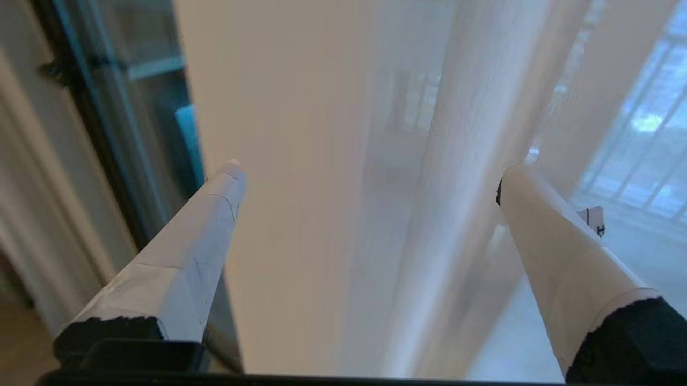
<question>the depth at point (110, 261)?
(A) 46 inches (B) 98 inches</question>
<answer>A</answer>
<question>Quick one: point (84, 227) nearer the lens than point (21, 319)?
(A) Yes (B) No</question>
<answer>A</answer>
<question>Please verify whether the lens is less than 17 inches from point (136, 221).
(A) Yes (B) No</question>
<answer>B</answer>
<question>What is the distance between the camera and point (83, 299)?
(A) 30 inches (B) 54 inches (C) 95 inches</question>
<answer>B</answer>
